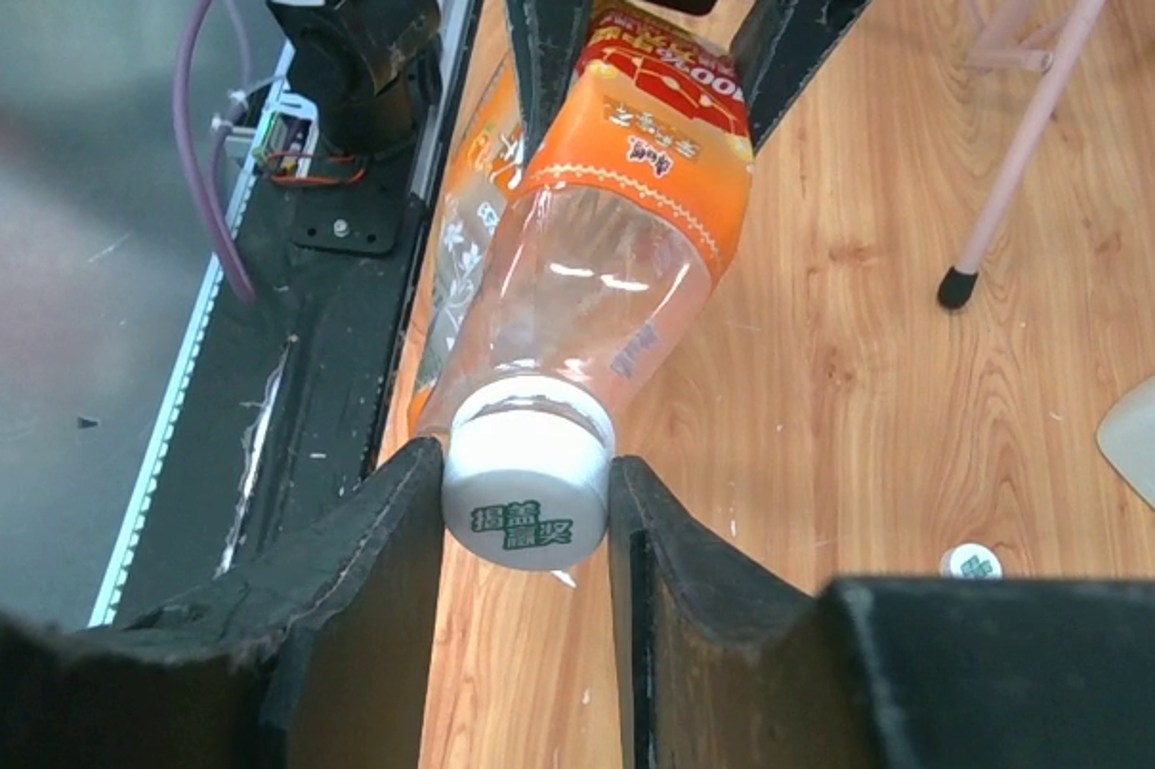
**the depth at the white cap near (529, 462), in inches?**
5

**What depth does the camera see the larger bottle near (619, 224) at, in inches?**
6

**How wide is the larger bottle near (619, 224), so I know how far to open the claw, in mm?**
42

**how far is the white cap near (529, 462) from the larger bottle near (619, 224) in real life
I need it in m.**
0.05

